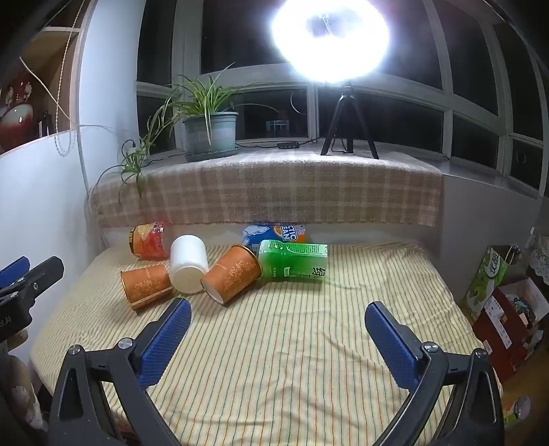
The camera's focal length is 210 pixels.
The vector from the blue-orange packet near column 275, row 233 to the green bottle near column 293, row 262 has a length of 3.4 inches.
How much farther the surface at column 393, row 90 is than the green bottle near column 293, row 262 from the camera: 20.5 inches.
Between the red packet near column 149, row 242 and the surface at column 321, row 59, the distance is 22.6 inches.
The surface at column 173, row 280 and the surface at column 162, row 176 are 9.7 inches apart.
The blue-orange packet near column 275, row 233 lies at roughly 16.1 inches from the camera.
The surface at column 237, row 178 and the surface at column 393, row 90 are 45.6 inches apart.
